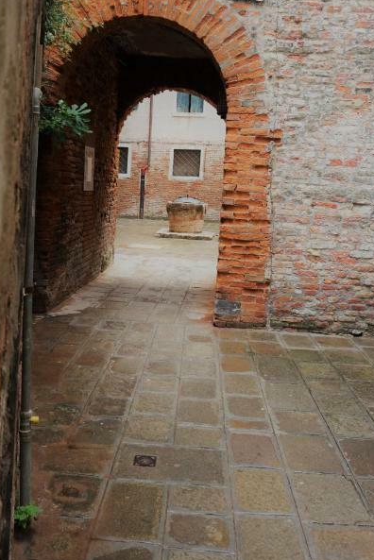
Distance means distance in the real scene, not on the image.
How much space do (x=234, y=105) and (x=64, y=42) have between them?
5.81 feet

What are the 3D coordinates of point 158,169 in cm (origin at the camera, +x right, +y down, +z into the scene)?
(-111, -426, 2064)

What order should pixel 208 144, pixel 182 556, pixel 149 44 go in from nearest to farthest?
pixel 182 556
pixel 149 44
pixel 208 144

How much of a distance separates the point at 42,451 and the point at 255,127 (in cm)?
371

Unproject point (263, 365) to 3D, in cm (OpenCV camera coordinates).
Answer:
(63, 70, 459)

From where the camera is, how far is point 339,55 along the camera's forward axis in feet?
17.2

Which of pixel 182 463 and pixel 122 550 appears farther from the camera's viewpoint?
pixel 182 463

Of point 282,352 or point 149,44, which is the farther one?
point 149,44

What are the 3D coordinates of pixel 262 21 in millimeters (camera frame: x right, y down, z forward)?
(730, -2519, 5198)

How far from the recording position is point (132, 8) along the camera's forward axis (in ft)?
17.1

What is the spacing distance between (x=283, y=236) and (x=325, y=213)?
18.4 inches

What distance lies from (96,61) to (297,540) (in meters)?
6.40

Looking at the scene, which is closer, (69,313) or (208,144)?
(69,313)

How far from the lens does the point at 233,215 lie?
5501 millimetres

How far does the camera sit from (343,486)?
2.84 meters

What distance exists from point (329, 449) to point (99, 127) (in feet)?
19.3

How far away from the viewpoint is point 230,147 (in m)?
5.40

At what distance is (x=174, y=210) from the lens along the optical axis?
15.5 m

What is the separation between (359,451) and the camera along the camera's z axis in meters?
3.21

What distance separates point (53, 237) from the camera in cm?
567

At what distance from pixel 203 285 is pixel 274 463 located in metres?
5.07

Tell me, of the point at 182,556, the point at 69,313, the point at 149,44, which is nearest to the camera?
the point at 182,556

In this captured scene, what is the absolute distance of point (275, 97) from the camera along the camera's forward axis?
5306 mm
